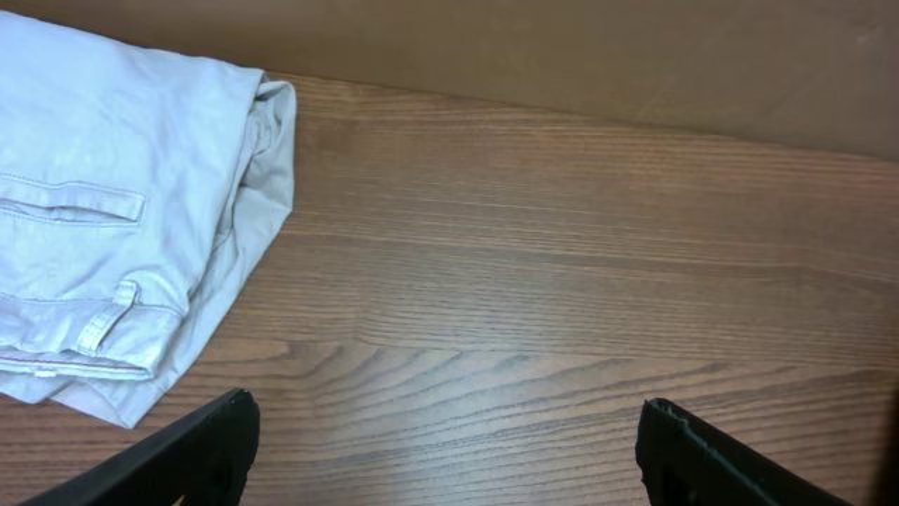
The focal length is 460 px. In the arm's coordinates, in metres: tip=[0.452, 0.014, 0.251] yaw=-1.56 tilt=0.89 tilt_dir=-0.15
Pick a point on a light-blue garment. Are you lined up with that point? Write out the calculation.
Light-blue garment: at (148, 131)
Going straight down, the gripper lands at: (379, 442)
Error right in the picture ≈ -0.175 m
Error up in the picture ≈ 0.191 m
Picture right, in the arm's axes = (cos(yaw), sin(yaw)) = (cos(-1.56), sin(-1.56)) = (0.011, -1.000)
Picture up, in the arm's axes = (-sin(yaw), cos(yaw)) = (1.000, 0.011)
Move = error right * picture right + error up * picture up = -0.175 * (0.011, -1.000) + 0.191 * (1.000, 0.011) = (0.189, 0.177) m
New position = tip + move = (0.452, 0.014) + (0.189, 0.177) = (0.641, 0.191) m
Length of the move = sqrt(0.189^2 + 0.177^2) = 0.259 m
Lined up (within 0.02 m)? 0.259 >= 0.02, so no
